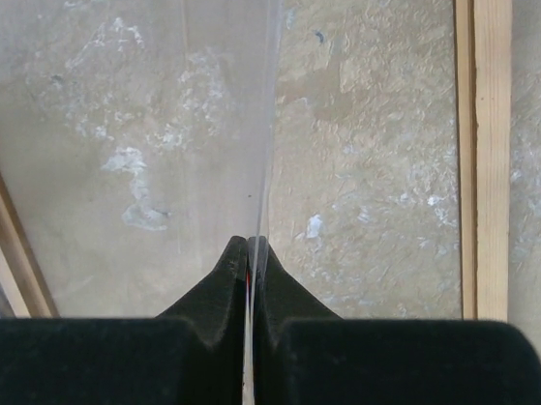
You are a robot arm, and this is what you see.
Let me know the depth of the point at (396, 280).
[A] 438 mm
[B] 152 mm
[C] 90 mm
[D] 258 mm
[D]
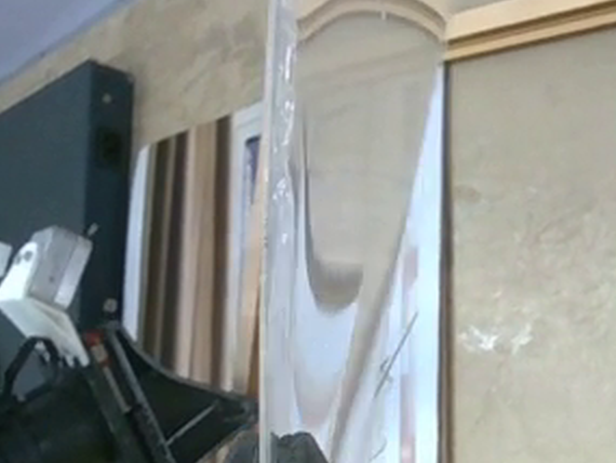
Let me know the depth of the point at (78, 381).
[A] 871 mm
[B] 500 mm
[B]
